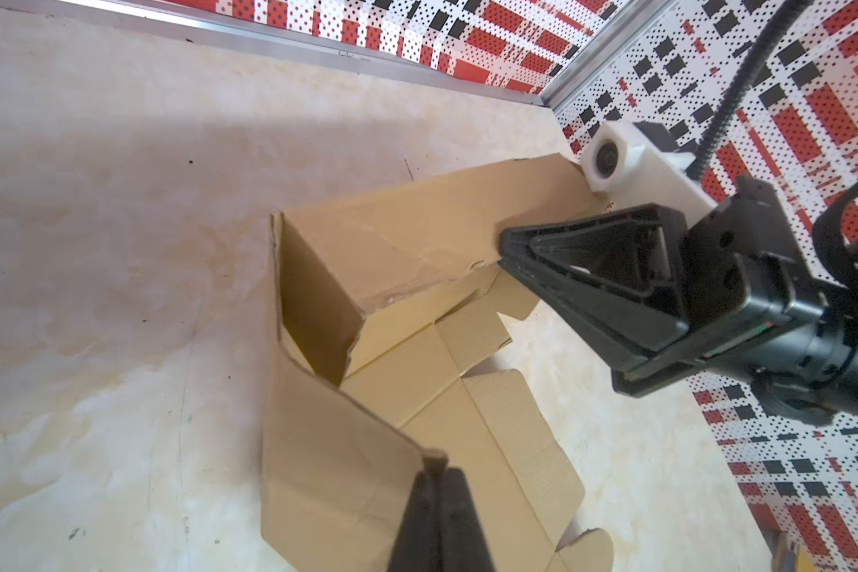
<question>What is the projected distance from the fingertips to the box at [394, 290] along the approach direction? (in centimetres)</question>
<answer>5.5</answer>
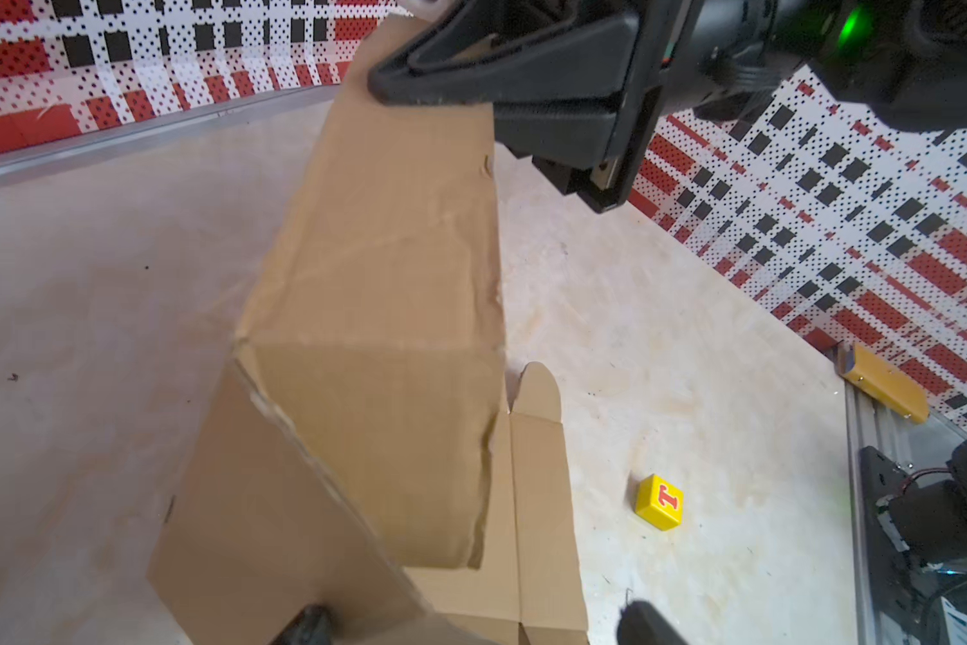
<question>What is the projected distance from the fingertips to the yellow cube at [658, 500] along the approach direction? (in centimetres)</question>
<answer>20.2</answer>
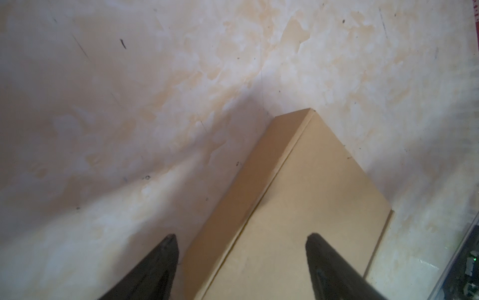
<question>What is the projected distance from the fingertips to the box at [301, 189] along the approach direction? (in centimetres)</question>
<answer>4.3</answer>
